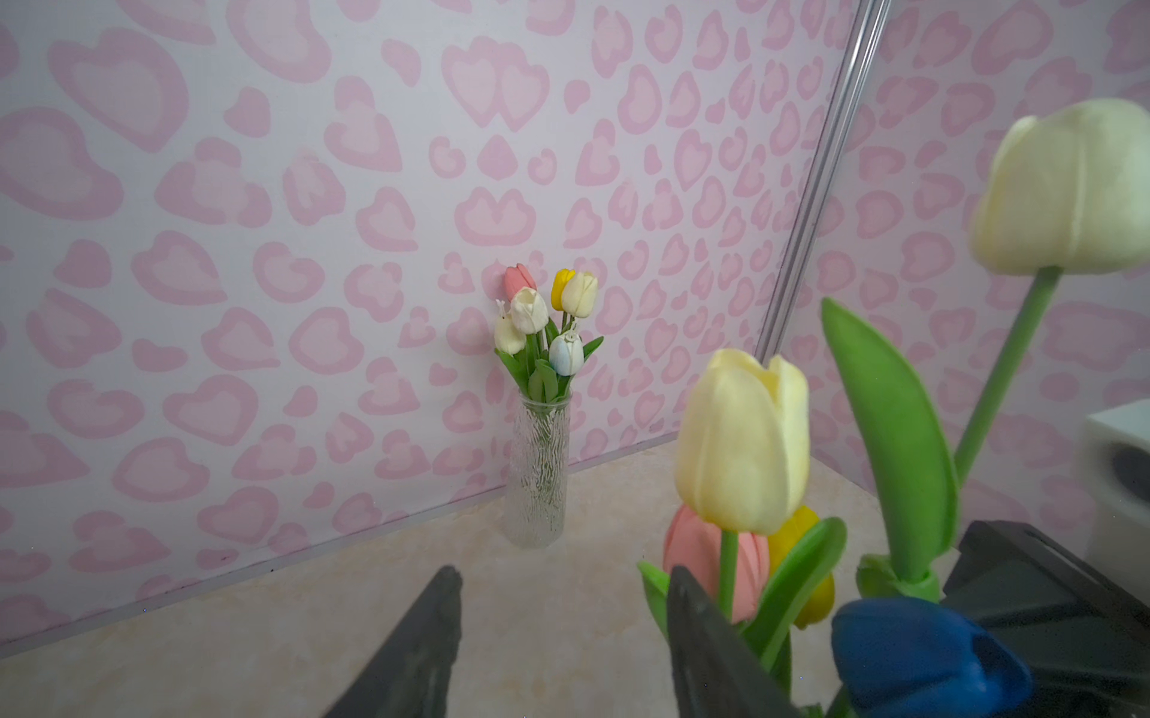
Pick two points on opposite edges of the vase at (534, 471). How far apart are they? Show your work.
Real size ≈ 7.2 cm
Edge pixels: (509, 470), (566, 473)
Apparent size = √((566 − 509)² + (473 − 470)²) = 57 px
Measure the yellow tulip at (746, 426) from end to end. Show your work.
Real size ≈ 4.0 cm
Edge pixels: (731, 530), (757, 361)
Apparent size = √((757 − 731)² + (530 − 361)²) = 171 px
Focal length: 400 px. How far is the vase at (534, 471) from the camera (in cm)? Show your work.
Depth = focal length × real size / apparent size = 400 × 7.2 / 57 = 50.5 cm
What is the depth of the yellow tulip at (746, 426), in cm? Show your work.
Depth = focal length × real size / apparent size = 400 × 4.0 / 171 = 9.4 cm
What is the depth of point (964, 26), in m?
0.557
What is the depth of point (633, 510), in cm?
60.0
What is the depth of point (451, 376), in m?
0.528
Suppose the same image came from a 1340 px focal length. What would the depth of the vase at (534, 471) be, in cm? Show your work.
Depth = focal length × real size / apparent size = 1340 × 7.2 / 57 = 169.3 cm
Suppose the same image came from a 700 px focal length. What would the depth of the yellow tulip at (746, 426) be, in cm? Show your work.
Depth = focal length × real size / apparent size = 700 × 4.0 / 171 = 16.4 cm
